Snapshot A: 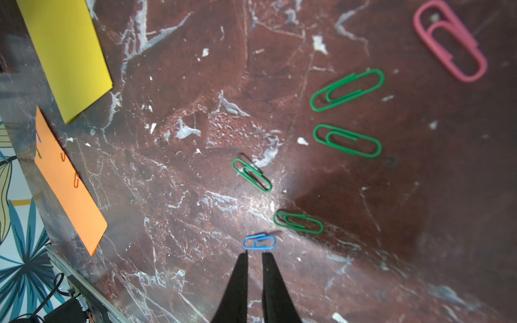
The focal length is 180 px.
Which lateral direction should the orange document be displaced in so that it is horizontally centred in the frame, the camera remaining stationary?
right
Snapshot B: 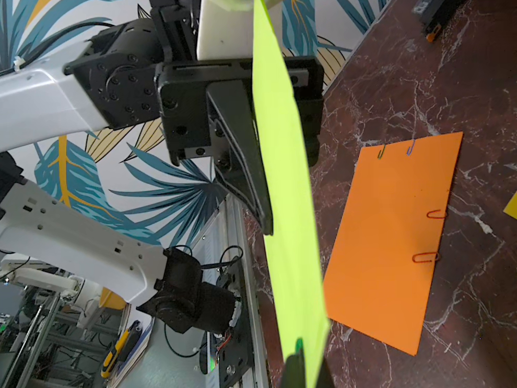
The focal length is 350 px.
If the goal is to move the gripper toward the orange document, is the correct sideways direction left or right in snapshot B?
right
